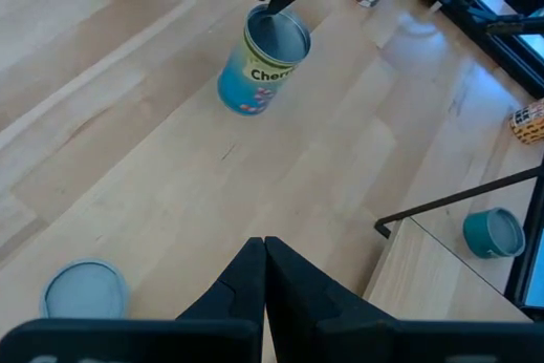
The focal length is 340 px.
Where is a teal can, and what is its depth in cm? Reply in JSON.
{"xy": [494, 235], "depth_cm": 42.9}
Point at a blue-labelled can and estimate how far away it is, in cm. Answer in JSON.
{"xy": [270, 50], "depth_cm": 31.2}
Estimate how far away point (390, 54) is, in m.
0.517
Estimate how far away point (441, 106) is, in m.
0.520
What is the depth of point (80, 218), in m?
0.309
